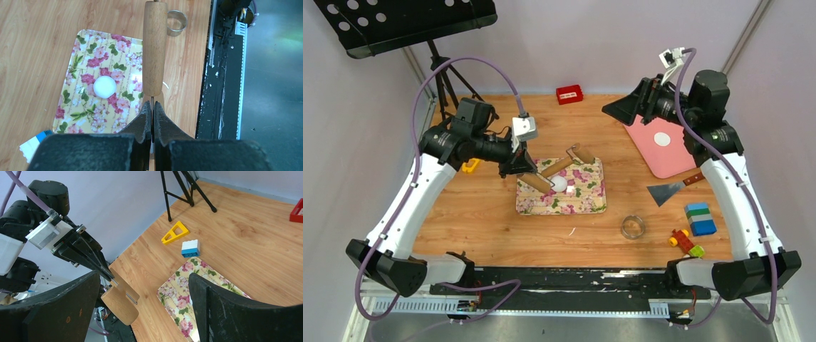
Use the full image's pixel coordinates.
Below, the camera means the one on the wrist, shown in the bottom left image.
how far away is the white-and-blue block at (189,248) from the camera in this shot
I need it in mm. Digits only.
597
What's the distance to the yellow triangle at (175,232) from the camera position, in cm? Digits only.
72.8
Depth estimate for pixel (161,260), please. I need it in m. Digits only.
0.690
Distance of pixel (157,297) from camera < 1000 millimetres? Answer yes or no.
yes
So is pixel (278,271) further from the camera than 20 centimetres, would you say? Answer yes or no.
yes
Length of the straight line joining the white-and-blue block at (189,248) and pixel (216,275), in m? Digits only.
0.144
